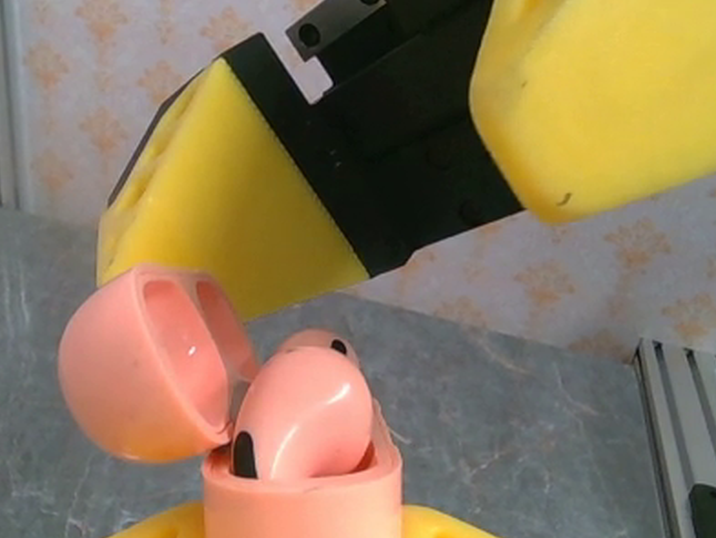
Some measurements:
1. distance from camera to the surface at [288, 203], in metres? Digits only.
0.149
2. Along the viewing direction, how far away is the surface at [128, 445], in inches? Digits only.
2.7
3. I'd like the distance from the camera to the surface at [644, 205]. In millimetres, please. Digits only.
679
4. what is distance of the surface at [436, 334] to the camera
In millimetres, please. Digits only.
682
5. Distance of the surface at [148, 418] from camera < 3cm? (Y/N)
N
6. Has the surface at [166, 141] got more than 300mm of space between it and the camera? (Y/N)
N
